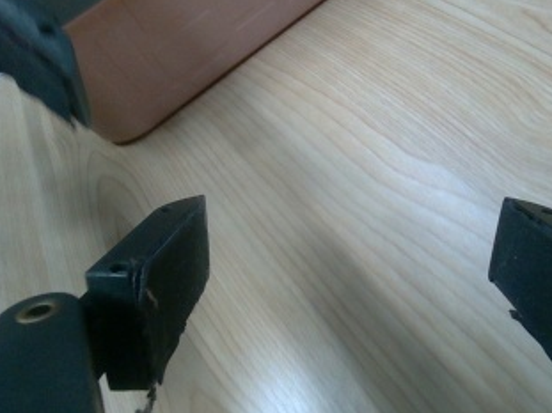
Looking through the camera, pixel (528, 387) is about 10.6 cm away.
The camera sees pixel (412, 59) at a depth of 19.2 cm.
The camera is separated from pixel (0, 78) by 37.8 cm.
